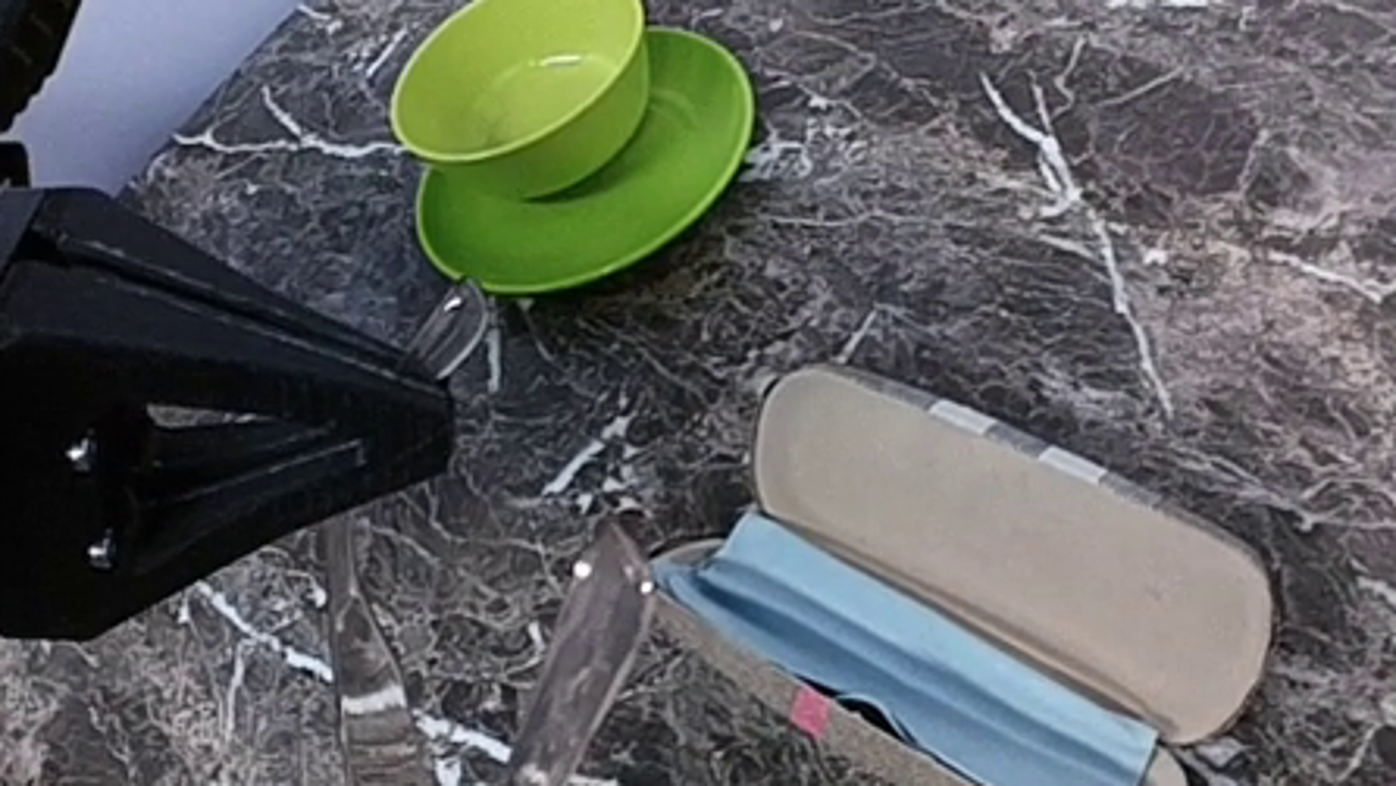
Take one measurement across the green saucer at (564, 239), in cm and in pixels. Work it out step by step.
Actual size ≈ 14.4 cm
Edges: (446, 273), (747, 82)
Size in the image = √((747 - 446)² + (273 - 82)²) = 356 px
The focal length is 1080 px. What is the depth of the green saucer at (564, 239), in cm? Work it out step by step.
Distance from the camera = focal length · actual size / size in the image = 1080 · 14.4 / 356 = 43.7 cm
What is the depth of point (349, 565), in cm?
38.6
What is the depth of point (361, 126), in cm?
52.9
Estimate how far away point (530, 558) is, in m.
0.360
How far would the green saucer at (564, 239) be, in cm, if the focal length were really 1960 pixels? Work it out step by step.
Distance from the camera = focal length · actual size / size in the image = 1960 · 14.4 / 356 = 79.3 cm
